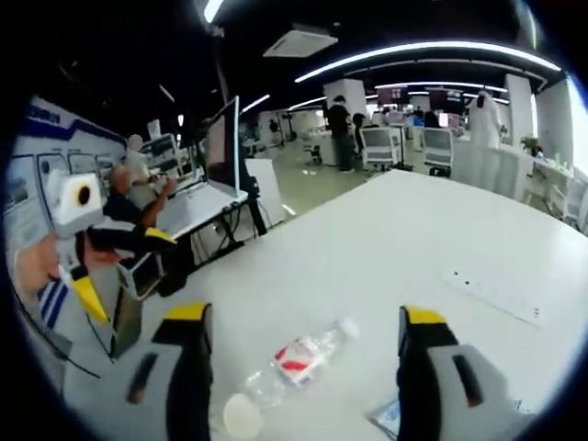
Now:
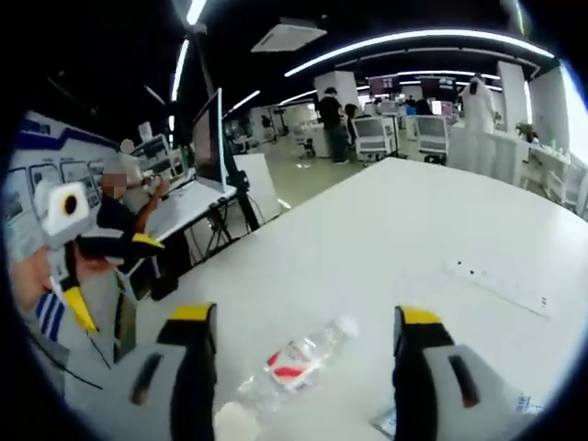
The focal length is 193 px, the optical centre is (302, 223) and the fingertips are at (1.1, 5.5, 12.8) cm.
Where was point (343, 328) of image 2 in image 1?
[346, 329]
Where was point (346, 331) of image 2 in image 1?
[348, 331]
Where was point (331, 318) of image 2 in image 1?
[334, 320]
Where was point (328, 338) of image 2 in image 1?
[331, 338]
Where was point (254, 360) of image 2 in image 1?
[257, 357]
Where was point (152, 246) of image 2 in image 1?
[165, 241]
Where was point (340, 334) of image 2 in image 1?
[342, 335]
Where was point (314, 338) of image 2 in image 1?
[318, 337]
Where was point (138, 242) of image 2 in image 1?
[151, 236]
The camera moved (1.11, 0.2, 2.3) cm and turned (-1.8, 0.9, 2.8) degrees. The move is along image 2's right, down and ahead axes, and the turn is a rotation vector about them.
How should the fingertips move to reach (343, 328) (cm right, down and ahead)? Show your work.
Same point in image 1: (346, 329)
Lens distortion: too large to triangulate
Depth by eye ≈ 20.6 cm
Right of the camera ≈ 5.0 cm
Down from the camera ≈ 12.9 cm
From the fingertips = (right, down, depth) - fingertips = (5.0, 12.9, 20.6) - (1.1, 5.5, 12.8) = (3.9, 7.4, 7.8) cm
Between the fingers? no
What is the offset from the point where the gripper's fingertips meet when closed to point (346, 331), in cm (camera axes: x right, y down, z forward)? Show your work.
Same point in image 1: (348, 331)
Lens distortion: too large to triangulate
Depth by eye ≈ 20.5 cm
Right of the camera ≈ 5.4 cm
Down from the camera ≈ 13.3 cm
From the fingertips = (right, down, depth) - fingertips = (5.4, 13.3, 20.5) - (1.1, 5.5, 12.8) = (4.3, 7.8, 7.7) cm
Between the fingers? no
